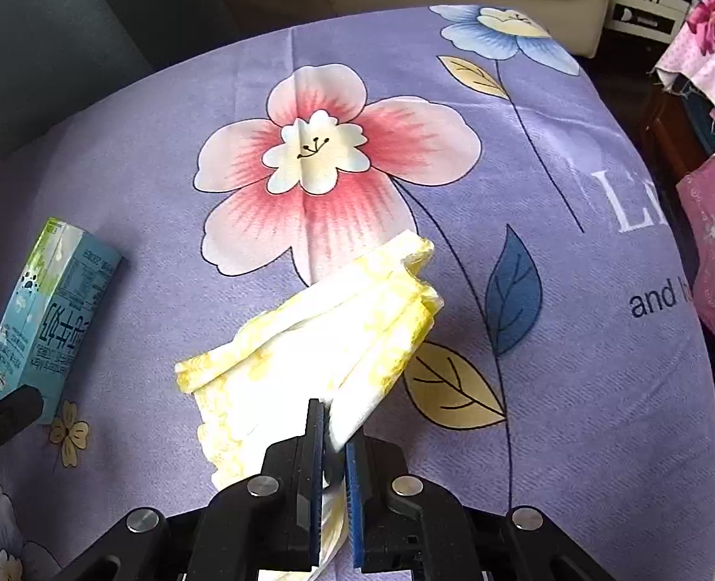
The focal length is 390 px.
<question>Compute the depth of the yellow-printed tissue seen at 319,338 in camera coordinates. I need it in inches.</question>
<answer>about 5.2 in</answer>
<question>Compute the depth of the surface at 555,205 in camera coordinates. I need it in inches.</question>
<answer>about 6.9 in</answer>
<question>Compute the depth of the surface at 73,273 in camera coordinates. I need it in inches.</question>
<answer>about 6.9 in</answer>
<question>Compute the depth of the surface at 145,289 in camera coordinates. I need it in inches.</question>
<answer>about 7.7 in</answer>
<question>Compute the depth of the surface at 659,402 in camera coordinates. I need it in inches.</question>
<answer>about 5.1 in</answer>
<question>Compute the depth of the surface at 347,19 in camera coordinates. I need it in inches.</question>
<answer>about 10.5 in</answer>
